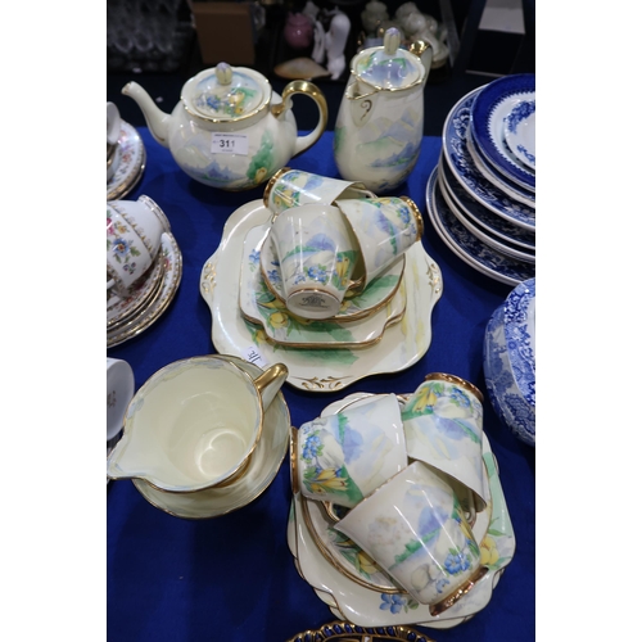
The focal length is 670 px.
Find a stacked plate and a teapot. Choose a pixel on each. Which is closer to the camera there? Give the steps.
Stacked plate: pixel (370, 581), depth ≈ 54.4 cm
Teapot: pixel (230, 125), depth ≈ 71.9 cm
Compare the depths: 54.4 < 71.9
Answer: stacked plate
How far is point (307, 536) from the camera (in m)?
0.569
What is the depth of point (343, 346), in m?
0.661
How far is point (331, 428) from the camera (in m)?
0.520
